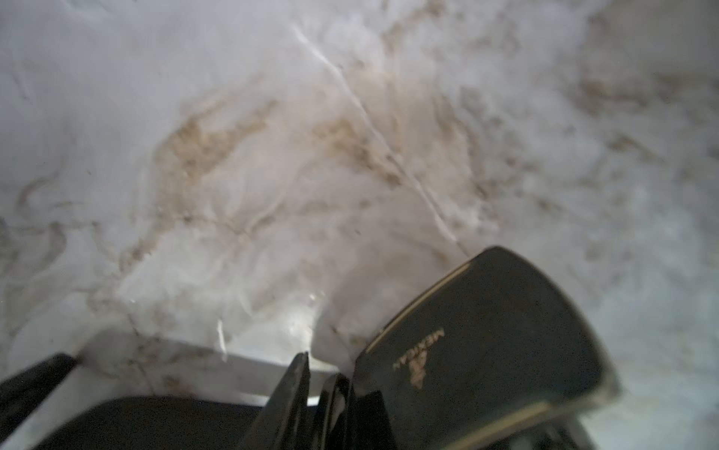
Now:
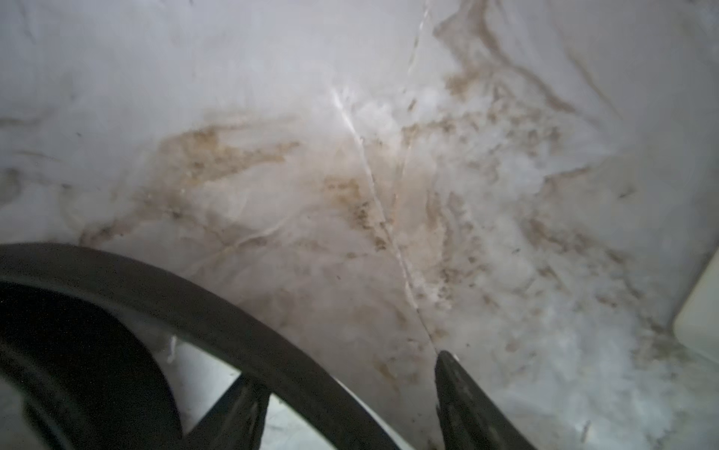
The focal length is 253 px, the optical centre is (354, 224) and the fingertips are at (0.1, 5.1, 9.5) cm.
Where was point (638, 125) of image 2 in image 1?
out of view
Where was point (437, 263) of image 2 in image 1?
[467, 179]
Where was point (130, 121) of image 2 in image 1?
[123, 142]
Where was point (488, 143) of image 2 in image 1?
[493, 7]
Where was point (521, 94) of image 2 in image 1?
out of view
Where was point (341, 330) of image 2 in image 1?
[376, 288]
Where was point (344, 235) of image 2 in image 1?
[350, 184]
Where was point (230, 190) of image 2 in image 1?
[226, 176]
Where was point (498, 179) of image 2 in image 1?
[519, 46]
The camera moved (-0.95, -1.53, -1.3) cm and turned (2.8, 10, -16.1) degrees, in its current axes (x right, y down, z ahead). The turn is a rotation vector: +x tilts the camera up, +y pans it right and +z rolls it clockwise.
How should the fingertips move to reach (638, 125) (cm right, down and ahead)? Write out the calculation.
Same point in image 1: out of view, so can't triangulate
Estimated depth: about 9.6 cm
Right of the camera: about 10.8 cm
Down from the camera: about -3.5 cm
From the fingertips = (right, down, depth) - fingertips = (10.8, -3.5, 9.6) - (0.1, 5.1, 9.5) = (10.7, -8.6, 0.1) cm
Would the fingertips close on that exact spot? no
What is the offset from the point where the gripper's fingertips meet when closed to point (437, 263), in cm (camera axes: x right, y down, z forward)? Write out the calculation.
Same point in image 1: (467, 179)
Lens distortion: small, but non-square pixels can throw off triangulation
Estimated depth: about 10.2 cm
Right of the camera = (x - centre x) * depth / focal length = (437 - 354) * 10.2 / 253 = 3.3 cm
Down from the camera = (y - centre y) * depth / focal length = (263 - 224) * 10.2 / 253 = 1.6 cm
From the fingertips = (right, down, depth) - fingertips = (3.3, 1.6, 10.2) - (0.1, 5.1, 9.5) = (3.2, -3.5, 0.7) cm
Would the fingertips close on that exact spot? no
